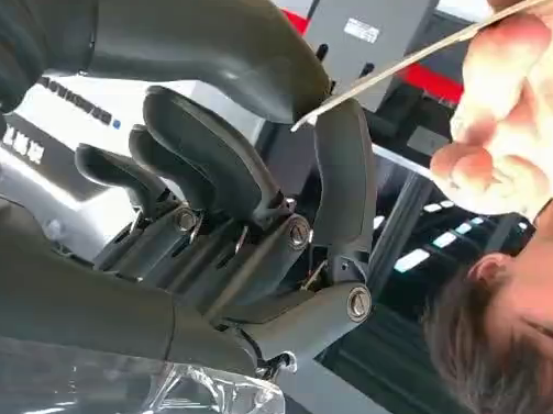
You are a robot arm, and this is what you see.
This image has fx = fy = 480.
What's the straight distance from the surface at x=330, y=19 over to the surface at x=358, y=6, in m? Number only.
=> 0.059
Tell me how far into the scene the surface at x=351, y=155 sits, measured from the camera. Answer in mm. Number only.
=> 137
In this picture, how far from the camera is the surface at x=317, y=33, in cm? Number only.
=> 91.0
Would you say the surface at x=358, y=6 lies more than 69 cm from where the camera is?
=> Yes.
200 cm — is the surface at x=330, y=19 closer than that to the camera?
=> Yes.
